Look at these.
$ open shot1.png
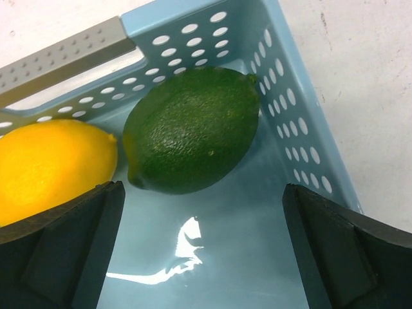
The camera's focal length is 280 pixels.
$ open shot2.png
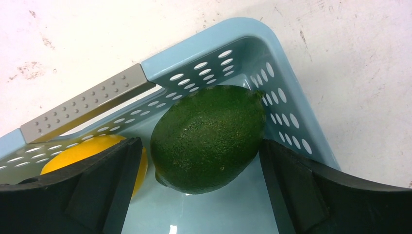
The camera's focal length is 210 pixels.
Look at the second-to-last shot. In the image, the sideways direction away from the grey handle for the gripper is right.
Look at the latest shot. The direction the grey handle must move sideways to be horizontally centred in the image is right.
